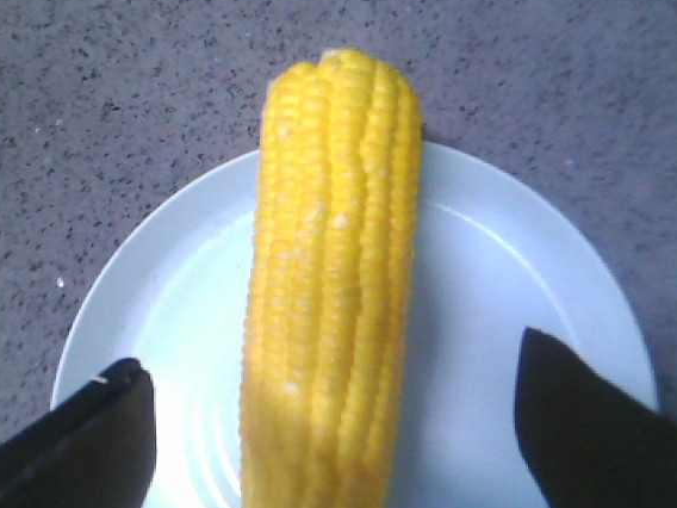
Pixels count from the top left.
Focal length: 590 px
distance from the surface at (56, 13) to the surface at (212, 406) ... 0.19 m
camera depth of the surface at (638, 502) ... 0.08 m
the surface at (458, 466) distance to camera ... 0.19 m
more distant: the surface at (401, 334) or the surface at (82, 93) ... the surface at (82, 93)
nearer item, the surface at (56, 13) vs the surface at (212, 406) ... the surface at (212, 406)
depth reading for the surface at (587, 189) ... 0.21 m
